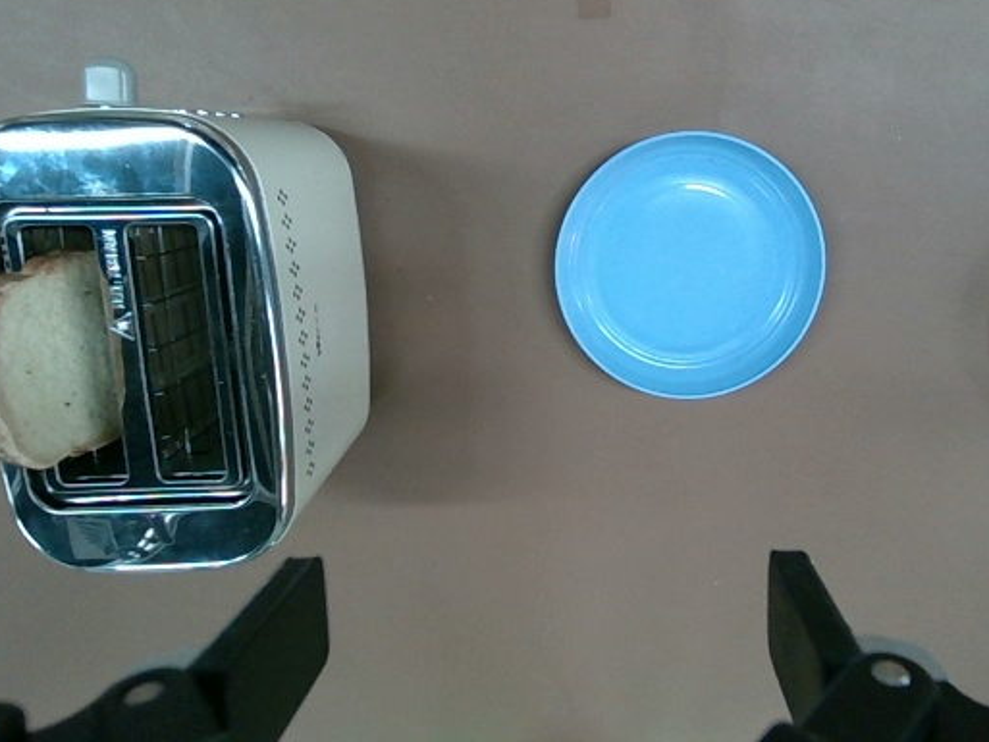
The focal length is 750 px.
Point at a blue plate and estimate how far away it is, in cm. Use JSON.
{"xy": [691, 251], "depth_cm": 56.1}
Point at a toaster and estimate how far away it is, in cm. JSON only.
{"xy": [214, 216], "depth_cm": 37.1}
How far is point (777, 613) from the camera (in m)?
0.14
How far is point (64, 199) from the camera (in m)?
0.36
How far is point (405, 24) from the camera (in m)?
0.53
